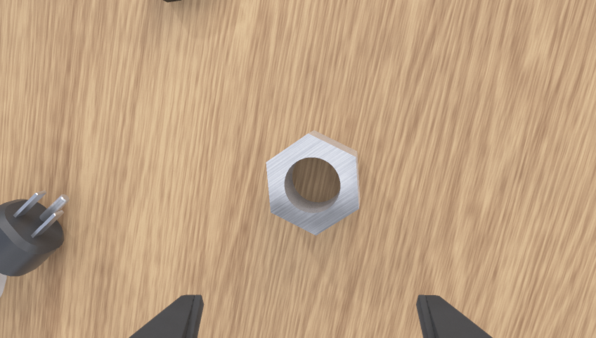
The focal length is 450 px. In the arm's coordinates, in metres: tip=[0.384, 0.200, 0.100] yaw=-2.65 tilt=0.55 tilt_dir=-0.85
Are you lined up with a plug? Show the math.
Plug: pixel (28, 233)
Where the gripper would land: (332, 222)
Error right in the picture ≈ -0.143 m
Error up in the picture ≈ -0.004 m
Picture right, in the arm's axes = (cos(yaw), sin(yaw)) = (cos(-2.65), sin(-2.65)) = (-0.882, -0.472)
Picture up, in the arm's axes = (-sin(yaw), cos(yaw)) = (0.472, -0.882)
Move = error right · picture right + error up · picture up = -0.143 · (-0.882, -0.472) + (-0.004) · (0.472, -0.882) = (0.124, 0.071) m
New position = tip + move = (0.384, 0.200) + (0.124, 0.071) = (0.508, 0.271) m
Length of the move = √(0.124² + 0.071²) = 0.143 m
Lined up (within 0.02 m)? 0.143 ≥ 0.02, so no
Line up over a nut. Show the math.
Nut: pixel (304, 208)
Where the gripper would land: (332, 222)
Error right in the picture ≈ -0.011 m
Error up in the picture ≈ 0.011 m
Picture right, in the arm's axes = (cos(yaw), sin(yaw)) = (cos(-2.65), sin(-2.65)) = (-0.882, -0.472)
Picture up, in the arm's axes = (-sin(yaw), cos(yaw)) = (0.472, -0.882)
Move = error right · picture right + error up · picture up = -0.011 · (-0.882, -0.472) + 0.011 · (0.472, -0.882) = (0.015, -0.005) m
New position = tip + move = (0.384, 0.200) + (0.015, -0.005) = (0.399, 0.195) m
Length of the move = √(0.015² + (-0.005)²) = 0.016 m
Lined up before the move (within 0.02 m)? 0.016 < 0.02, so yes
